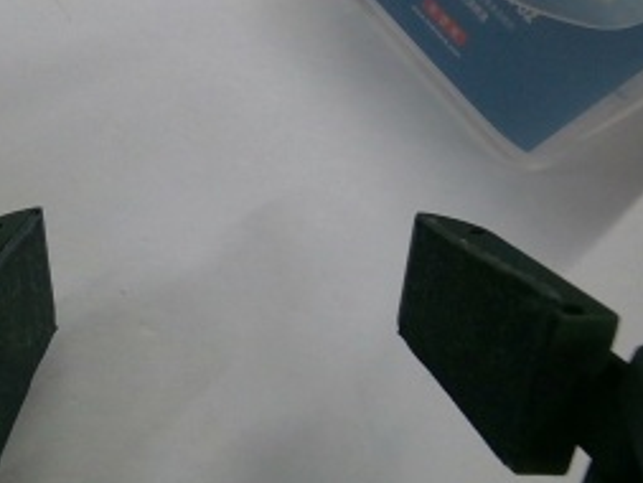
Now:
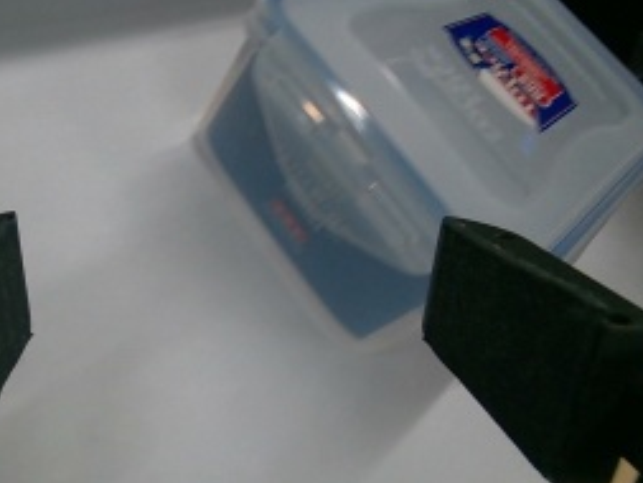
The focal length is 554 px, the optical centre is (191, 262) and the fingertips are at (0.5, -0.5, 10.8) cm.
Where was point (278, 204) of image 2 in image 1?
[430, 3]
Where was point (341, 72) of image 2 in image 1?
out of view
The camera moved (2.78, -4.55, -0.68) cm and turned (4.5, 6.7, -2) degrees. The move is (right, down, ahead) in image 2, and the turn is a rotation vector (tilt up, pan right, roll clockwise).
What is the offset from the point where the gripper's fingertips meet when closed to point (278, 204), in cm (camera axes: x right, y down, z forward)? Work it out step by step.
Same point in image 1: (430, 3)
Lens distortion: small
Corrected for the turn = (430, 3) rotated by (-4.5, -6.7, 2) degrees = (358, 70)
Shift in y = 70 - 204 = -134 px
Pixels from centre = 70 - 262 = -192 px
Depth = (focal length · move down - pixels from centre · move ahead) / shift = (554 · (-4.55) - (-192) · (-0.68)) / (-134) = (-2520.7 - 130.56) / (-134) = -2651.26 / (-134) = 19.8 cm
Right of the camera = (x - centre x) · depth / focal length = (278 - 191) · 19.8 / 554 = 3.1 cm
Down from the camera = (y - centre y) · depth / focal length = (204 - 262) · 19.8 / 554 = -2.1 cm
Offset = (right, down, depth) - fingertips = (3.1, -2.1, 19.8) - (0.5, -0.5, 10.8) = (2.6, -1.6, 9.0) cm
Is that point where the fingertips would close? no
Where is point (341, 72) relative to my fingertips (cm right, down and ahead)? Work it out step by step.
Same point in image 1: out of view, so can't triangulate
Depth by eye ≈ 16.8 cm
Right of the camera = (x - centre x) · depth / focal length = (341 - 191) · 16.8 / 554 = 4.5 cm
Down from the camera = (y - centre y) · depth / focal length = (72 - 262) · 16.8 / 554 = -5.8 cm
Offset = (right, down, depth) - fingertips = (4.5, -5.8, 16.8) - (0.5, -0.5, 10.8) = (4.0, -5.3, 6.0) cm
Is that point where the fingertips would close? no
